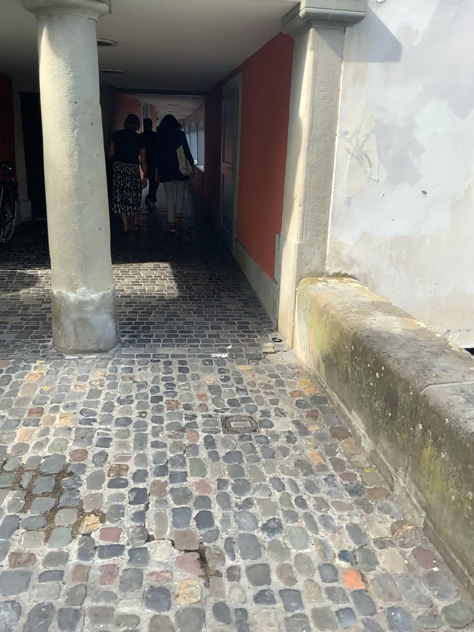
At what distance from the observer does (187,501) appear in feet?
7.33

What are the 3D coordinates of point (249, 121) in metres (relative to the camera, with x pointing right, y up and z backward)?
(0.13, 1.76, -4.91)

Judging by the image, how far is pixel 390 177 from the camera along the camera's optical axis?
11.6 feet

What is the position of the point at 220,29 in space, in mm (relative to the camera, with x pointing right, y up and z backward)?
(-125, 2151, -4035)

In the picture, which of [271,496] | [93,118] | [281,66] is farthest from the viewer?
[281,66]

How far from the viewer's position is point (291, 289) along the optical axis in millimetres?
3635

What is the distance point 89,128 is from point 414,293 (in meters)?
2.50

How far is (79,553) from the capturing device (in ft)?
6.32

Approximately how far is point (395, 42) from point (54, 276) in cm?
264

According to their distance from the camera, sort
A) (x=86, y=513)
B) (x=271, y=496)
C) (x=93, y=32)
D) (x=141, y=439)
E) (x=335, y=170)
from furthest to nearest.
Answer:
(x=93, y=32) > (x=335, y=170) > (x=141, y=439) > (x=271, y=496) > (x=86, y=513)

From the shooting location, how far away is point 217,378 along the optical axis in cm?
335

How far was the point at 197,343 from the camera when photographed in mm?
3836

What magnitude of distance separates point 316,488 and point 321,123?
2.24 metres

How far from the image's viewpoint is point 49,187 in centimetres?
332

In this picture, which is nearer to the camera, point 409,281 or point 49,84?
point 49,84

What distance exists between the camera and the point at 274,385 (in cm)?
329

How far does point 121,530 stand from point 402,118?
116 inches

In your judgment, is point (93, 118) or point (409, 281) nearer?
point (93, 118)

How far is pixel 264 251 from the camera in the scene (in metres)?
4.53

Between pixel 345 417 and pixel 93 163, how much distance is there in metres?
2.18

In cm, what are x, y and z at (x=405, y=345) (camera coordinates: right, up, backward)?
(79, -17, -244)

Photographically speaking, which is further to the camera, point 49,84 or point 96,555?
point 49,84

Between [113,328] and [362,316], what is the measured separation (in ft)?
6.48
